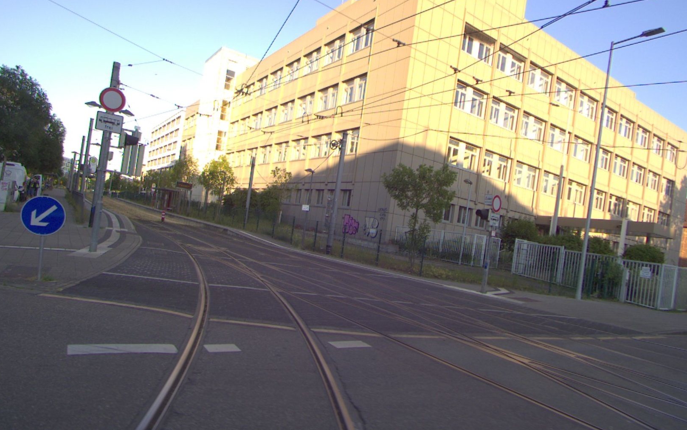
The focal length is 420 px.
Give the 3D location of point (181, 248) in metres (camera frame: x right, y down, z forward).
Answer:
(-6.14, 1.24, 15.57)

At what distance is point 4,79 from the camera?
22.1m

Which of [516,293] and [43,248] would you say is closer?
[43,248]

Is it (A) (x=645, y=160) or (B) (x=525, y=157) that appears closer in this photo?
(B) (x=525, y=157)

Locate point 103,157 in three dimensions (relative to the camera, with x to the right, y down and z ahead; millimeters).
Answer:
(-9973, -2311, 17001)

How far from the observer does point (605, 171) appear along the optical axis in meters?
51.1

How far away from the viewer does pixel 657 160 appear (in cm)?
5865

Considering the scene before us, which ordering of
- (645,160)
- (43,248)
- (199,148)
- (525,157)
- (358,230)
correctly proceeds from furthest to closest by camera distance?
(199,148), (645,160), (525,157), (358,230), (43,248)

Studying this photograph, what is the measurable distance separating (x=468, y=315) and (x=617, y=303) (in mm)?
13254

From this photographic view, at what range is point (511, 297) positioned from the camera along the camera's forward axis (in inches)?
606

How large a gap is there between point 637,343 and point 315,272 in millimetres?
9090

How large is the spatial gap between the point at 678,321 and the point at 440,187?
1024 cm

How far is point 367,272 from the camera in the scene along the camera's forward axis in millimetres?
17218

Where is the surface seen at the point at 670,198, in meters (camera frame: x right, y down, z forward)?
(46.59, -2.22, 62.21)

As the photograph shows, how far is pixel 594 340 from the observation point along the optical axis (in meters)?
9.15

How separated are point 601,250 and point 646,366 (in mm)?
19611

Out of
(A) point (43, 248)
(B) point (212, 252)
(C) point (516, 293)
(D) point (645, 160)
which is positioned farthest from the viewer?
(D) point (645, 160)

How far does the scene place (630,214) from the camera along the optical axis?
55.4 m

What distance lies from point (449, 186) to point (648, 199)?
52477 mm

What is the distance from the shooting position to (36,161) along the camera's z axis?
106 ft

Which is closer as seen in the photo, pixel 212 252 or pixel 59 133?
pixel 212 252

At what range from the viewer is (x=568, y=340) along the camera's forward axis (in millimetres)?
8729

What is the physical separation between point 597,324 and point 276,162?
140ft
